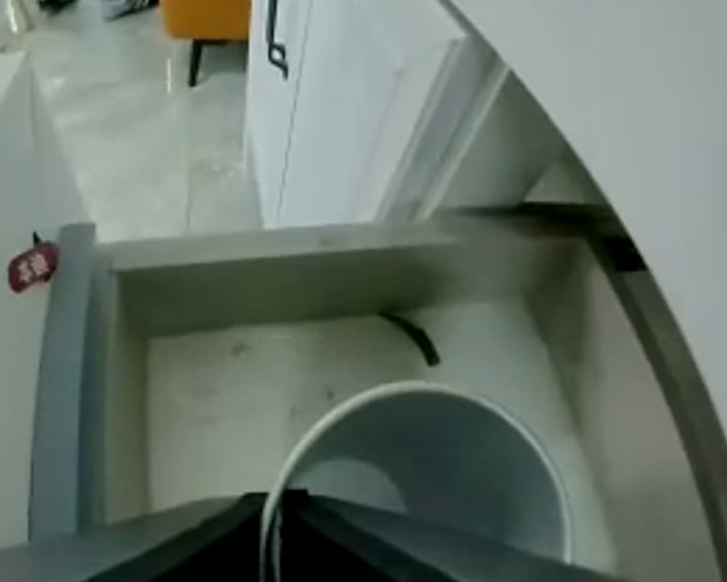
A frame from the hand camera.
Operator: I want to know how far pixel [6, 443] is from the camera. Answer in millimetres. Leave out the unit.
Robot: 72
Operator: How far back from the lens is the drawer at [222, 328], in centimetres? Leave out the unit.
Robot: 19.2
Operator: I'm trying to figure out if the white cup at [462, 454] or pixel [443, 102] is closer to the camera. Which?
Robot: white cup at [462, 454]
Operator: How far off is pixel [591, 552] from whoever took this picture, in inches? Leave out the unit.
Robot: 7.3
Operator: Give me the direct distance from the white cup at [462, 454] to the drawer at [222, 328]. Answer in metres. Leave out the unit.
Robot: 0.126
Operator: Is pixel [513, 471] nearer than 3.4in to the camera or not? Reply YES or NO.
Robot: NO
